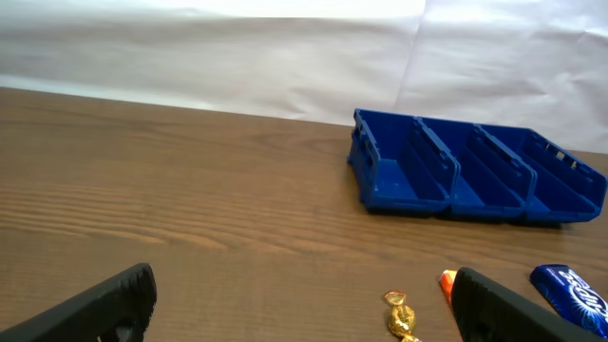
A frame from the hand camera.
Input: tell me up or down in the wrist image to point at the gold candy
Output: Down
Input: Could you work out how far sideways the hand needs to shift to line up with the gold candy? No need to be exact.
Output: 8 centimeters to the right
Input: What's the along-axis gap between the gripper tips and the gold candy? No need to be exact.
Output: Roughly 11 centimeters
